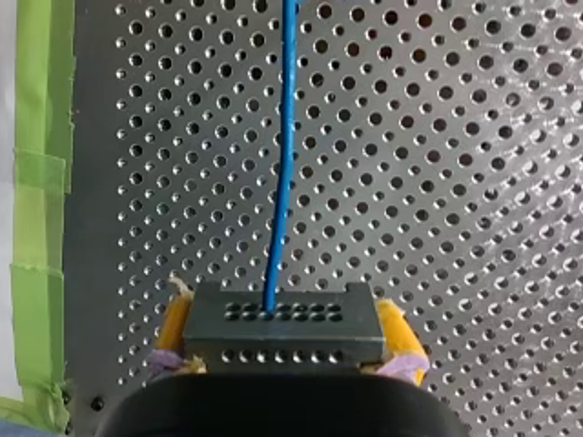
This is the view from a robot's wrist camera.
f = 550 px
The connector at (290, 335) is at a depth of 11.4 cm.
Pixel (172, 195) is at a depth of 38.8 cm.
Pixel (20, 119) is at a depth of 38.5 cm.
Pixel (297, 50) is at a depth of 34.9 cm.
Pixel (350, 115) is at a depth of 35.8 cm.
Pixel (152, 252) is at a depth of 40.3 cm.
